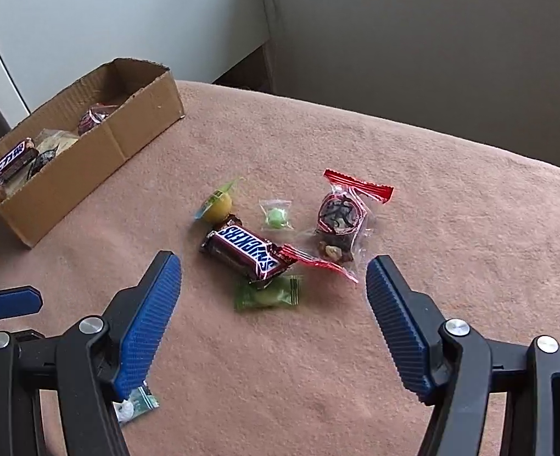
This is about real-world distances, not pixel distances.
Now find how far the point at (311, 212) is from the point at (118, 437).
About 23.3 centimeters apart.
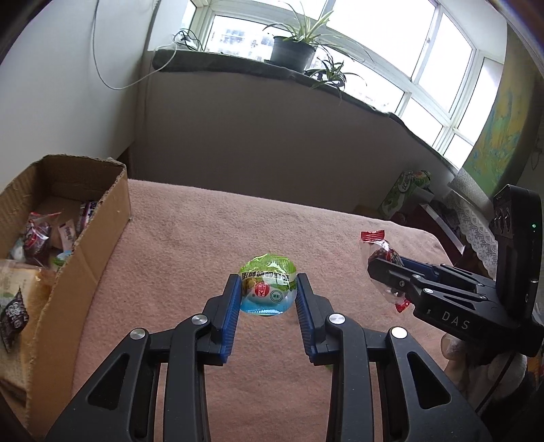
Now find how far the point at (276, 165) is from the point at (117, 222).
About 62.6 centimeters apart.
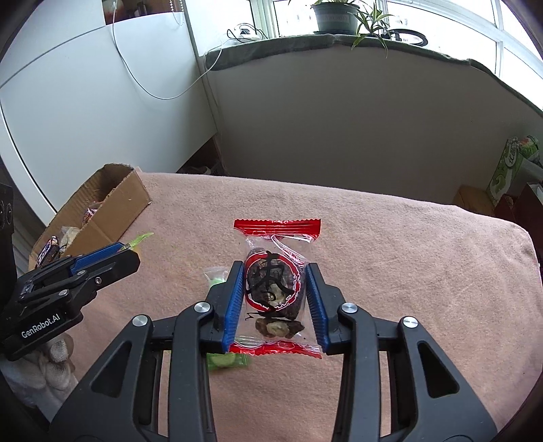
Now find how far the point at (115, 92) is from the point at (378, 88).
About 69.4 centimeters apart.
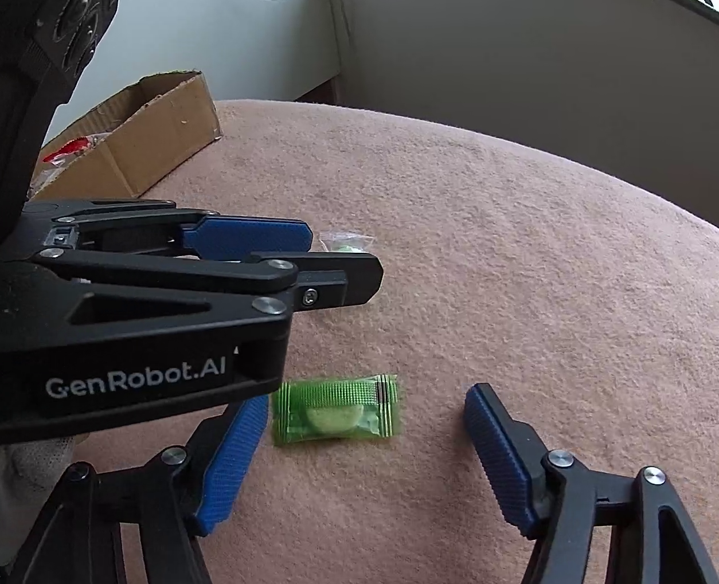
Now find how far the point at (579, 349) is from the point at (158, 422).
About 17.9 centimeters apart.
